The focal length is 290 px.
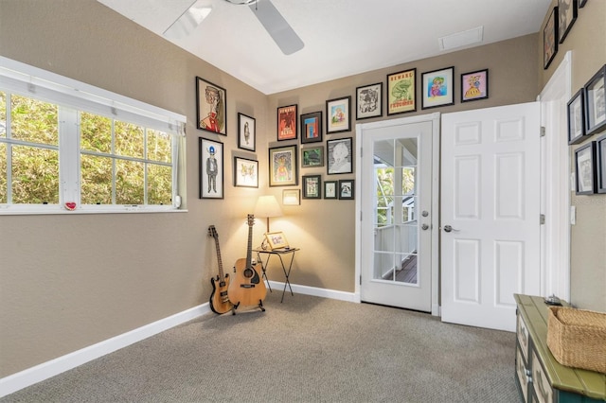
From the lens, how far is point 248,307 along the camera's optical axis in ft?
10.2

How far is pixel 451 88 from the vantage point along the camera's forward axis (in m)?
2.91

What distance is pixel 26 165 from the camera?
6.16 ft

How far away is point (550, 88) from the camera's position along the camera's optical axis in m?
2.23

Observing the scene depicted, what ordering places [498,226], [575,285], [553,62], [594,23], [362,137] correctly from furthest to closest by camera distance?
[362,137] → [498,226] → [553,62] → [575,285] → [594,23]

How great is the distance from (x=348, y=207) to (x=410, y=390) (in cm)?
198

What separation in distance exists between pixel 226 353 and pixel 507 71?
3.43 meters

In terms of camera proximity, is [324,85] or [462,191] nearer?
[462,191]

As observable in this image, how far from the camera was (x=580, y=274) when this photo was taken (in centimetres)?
170

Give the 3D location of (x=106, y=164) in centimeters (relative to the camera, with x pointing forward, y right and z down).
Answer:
(230, -155, -29)

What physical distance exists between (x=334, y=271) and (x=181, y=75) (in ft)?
8.77

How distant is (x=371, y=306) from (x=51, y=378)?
2745mm

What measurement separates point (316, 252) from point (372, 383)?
1.87 m

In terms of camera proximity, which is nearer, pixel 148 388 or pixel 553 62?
pixel 148 388

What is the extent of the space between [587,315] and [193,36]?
10.7 feet

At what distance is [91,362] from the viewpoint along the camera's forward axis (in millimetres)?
2094

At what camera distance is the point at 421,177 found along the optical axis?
3021 millimetres

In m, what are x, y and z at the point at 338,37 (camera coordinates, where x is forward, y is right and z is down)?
(2.66, 0.32, -1.49)

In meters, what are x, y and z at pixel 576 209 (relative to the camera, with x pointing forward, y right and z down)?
(1.74, 1.63, 0.05)

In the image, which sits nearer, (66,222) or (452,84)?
(66,222)

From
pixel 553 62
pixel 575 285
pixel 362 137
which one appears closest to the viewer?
pixel 575 285

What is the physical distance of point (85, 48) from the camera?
2.13 metres

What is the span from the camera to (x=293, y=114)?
12.4 ft
